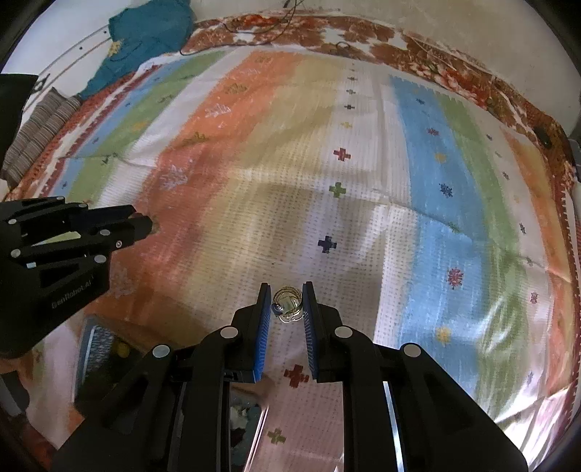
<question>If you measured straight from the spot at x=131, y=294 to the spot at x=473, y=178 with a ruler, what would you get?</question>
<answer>451mm.</answer>
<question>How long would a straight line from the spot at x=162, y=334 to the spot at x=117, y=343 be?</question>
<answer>47mm.</answer>
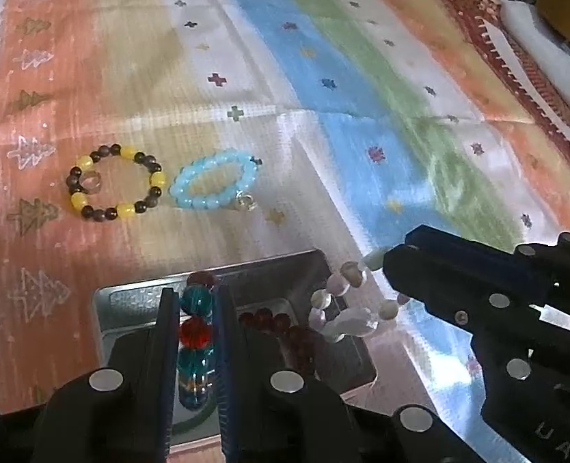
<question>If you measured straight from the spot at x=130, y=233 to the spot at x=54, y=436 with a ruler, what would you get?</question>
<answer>251mm.</answer>
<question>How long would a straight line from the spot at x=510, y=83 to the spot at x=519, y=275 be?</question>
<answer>764mm.</answer>
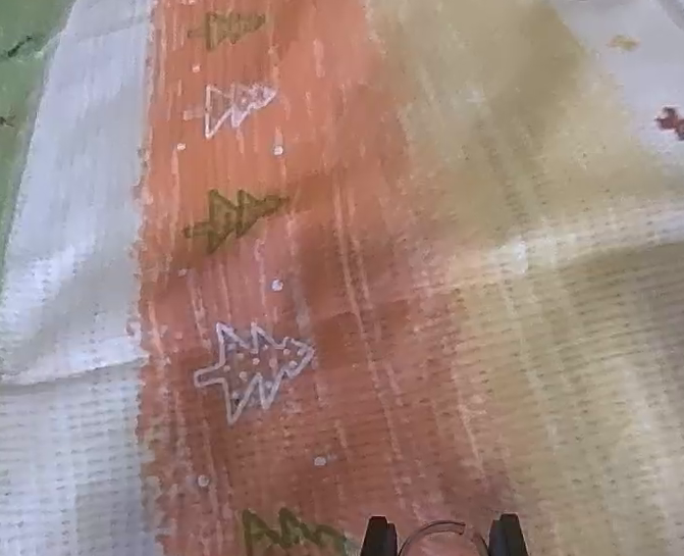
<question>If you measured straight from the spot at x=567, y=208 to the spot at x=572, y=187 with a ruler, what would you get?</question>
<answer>11mm.</answer>
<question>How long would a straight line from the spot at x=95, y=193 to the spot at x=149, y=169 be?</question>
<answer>26mm.</answer>
